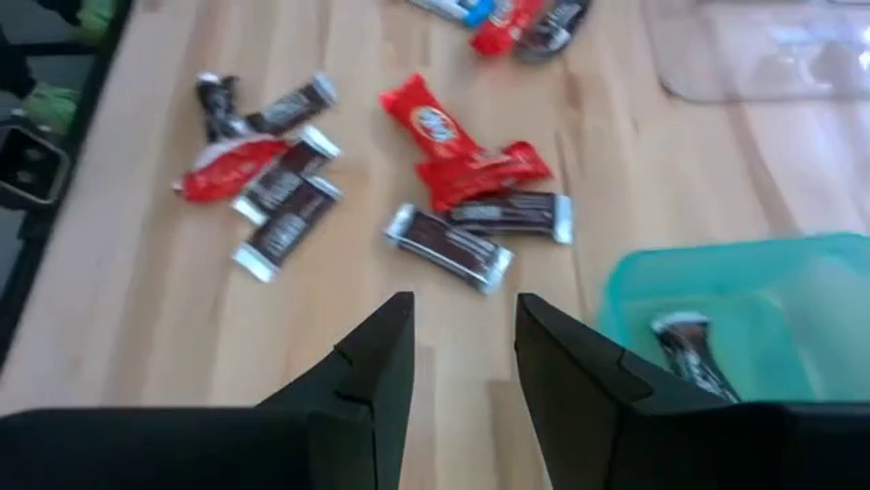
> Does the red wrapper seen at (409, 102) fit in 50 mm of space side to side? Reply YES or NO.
YES
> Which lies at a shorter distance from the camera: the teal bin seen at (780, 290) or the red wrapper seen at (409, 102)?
teal bin
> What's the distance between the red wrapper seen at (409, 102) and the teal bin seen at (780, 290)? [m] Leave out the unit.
0.256
